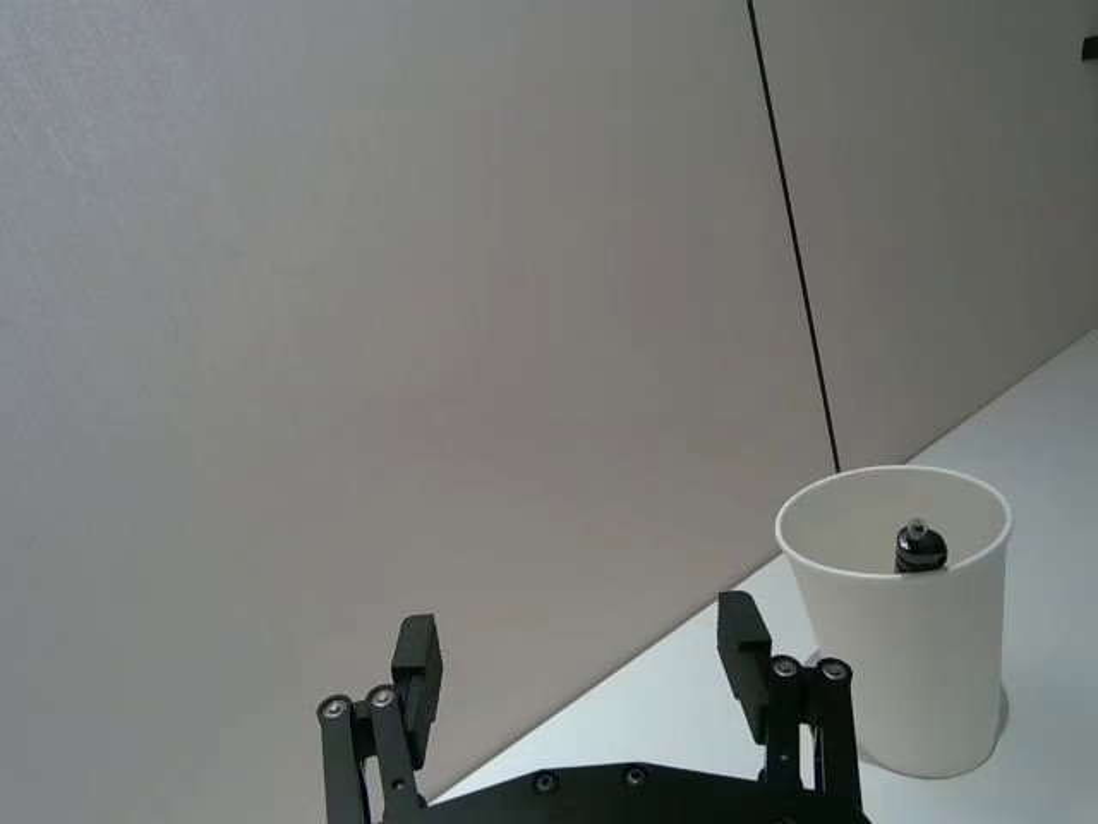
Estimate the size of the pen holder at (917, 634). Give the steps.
Physical span ≈ 13.2 cm
Edges: (879, 762), (897, 465)
Span in the image = √((897 − 879)² + (762 − 465)²) = 298 px
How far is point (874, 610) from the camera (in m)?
0.254
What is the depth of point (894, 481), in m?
0.310
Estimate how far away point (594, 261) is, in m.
0.367
